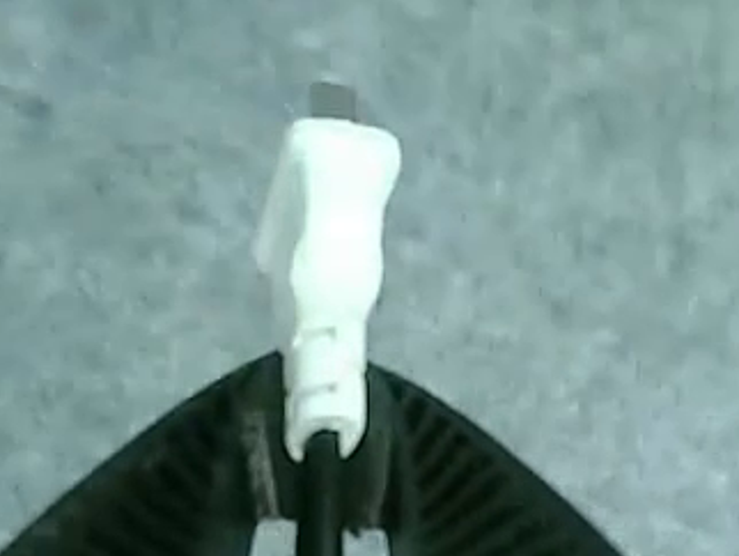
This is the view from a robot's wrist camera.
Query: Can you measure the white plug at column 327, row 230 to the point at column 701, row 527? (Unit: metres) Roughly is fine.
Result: My estimate is 0.14 metres.
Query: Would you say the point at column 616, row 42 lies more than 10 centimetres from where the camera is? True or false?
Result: True.
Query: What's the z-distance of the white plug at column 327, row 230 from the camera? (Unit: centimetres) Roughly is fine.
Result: Maybe 12 centimetres.
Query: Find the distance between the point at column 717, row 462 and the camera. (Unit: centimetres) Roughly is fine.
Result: Roughly 21 centimetres from the viewpoint.
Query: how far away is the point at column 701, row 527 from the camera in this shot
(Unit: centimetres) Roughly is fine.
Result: Looks like 22 centimetres.
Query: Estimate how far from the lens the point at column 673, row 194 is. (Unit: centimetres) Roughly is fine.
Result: 19 centimetres from the camera.
